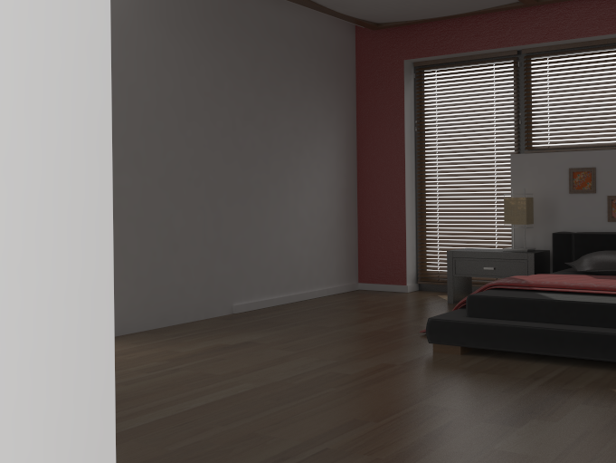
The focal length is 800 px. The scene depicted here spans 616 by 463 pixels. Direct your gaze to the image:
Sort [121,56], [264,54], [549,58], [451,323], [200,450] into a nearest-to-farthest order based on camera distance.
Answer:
[200,450] → [451,323] → [121,56] → [264,54] → [549,58]

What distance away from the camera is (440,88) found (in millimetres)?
7339

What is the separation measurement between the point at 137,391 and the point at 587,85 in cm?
467

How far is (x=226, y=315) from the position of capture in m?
5.91

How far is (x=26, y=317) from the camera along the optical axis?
0.53 metres

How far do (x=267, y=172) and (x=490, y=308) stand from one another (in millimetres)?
2513

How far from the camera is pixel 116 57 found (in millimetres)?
4985

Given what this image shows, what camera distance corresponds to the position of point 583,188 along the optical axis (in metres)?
6.36

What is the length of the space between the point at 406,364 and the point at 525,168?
3026 millimetres

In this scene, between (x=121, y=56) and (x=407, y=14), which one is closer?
(x=121, y=56)

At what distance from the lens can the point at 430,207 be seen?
736 centimetres

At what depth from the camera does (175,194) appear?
5.47m

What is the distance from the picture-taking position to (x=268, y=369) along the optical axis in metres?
4.02

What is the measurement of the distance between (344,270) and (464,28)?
238cm

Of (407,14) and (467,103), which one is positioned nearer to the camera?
(407,14)

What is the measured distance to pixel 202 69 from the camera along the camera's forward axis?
224 inches

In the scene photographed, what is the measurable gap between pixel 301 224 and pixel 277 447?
411cm

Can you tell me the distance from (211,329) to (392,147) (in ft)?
9.44

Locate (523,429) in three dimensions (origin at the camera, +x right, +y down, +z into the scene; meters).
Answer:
(0.77, 0.71, 2.96)

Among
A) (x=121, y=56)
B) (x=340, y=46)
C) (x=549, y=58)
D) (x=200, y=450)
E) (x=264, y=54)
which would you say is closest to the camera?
(x=200, y=450)

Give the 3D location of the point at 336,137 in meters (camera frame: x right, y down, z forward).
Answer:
(0.26, -0.85, 7.26)

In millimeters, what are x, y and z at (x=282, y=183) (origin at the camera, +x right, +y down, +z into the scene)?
(-208, -393, 6544)

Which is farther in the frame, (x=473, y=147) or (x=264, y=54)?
(x=473, y=147)
